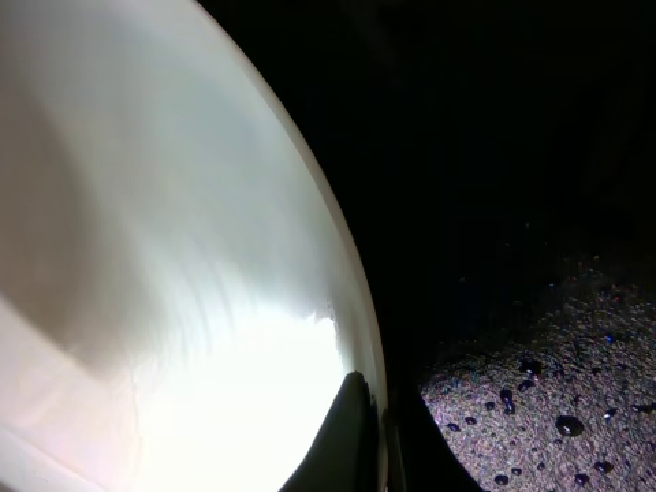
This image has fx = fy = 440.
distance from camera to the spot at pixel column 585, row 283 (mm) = 79
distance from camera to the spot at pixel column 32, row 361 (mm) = 136
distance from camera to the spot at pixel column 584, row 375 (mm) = 85
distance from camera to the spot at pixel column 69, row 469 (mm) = 144
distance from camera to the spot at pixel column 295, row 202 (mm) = 94
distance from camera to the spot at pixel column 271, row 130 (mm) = 91
